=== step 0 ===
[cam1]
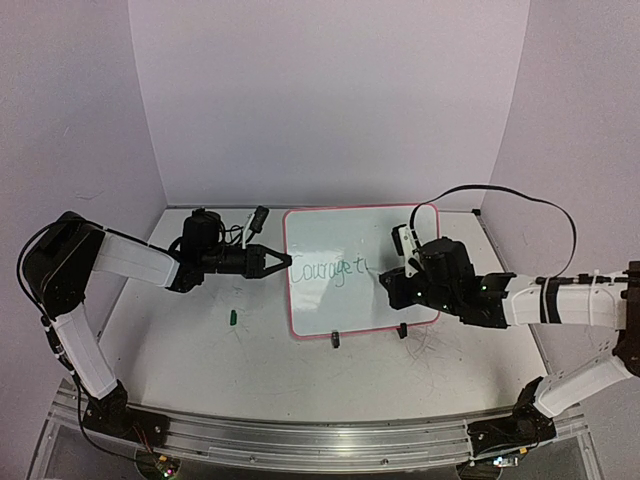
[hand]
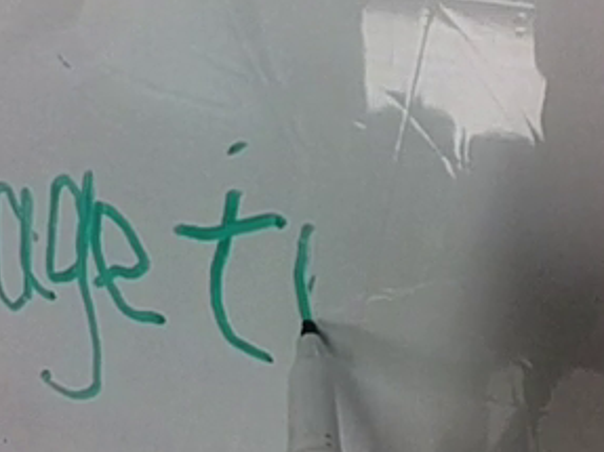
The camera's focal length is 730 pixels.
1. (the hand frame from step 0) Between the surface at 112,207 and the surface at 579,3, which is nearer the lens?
The surface at 579,3
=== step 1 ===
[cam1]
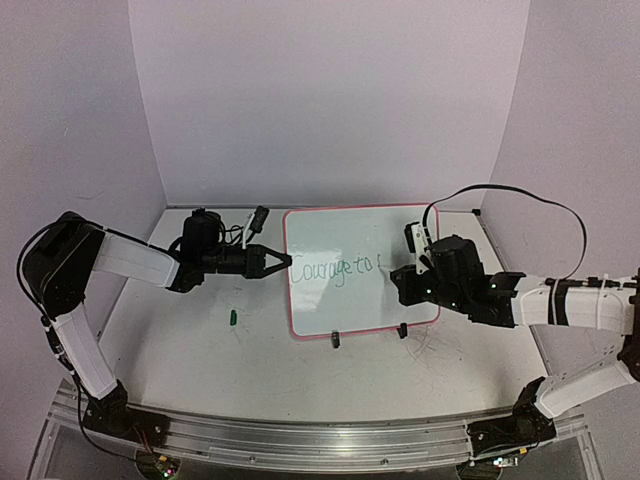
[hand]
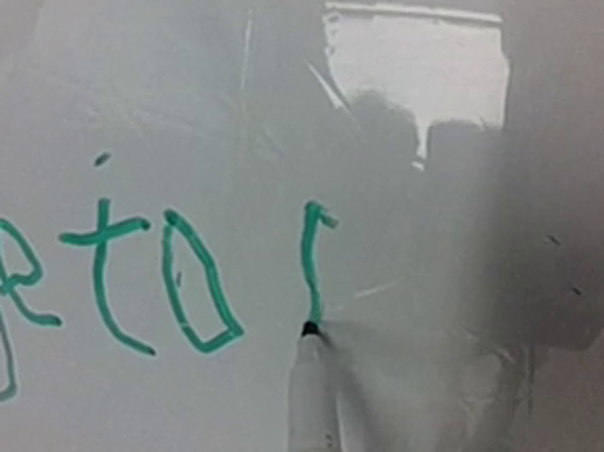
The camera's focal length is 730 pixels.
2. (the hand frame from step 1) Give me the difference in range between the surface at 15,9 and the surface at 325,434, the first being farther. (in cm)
2.3 cm
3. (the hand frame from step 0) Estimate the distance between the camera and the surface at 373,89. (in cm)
11.9 cm
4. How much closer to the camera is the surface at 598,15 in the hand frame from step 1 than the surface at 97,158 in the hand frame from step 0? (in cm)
4.1 cm
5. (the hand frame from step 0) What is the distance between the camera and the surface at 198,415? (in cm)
15.6 cm
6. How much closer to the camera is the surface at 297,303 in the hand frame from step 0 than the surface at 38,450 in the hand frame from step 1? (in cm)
4.1 cm
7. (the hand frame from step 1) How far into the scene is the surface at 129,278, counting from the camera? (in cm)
14.9 cm
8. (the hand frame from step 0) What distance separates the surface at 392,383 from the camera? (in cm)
13.6 cm
